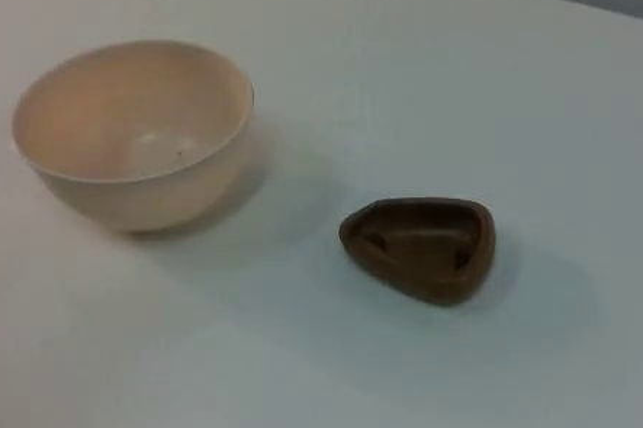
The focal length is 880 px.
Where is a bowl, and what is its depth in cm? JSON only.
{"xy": [132, 129], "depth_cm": 61.2}
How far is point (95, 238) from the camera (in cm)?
56.8
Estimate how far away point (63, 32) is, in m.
0.734
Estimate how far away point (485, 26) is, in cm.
72.1
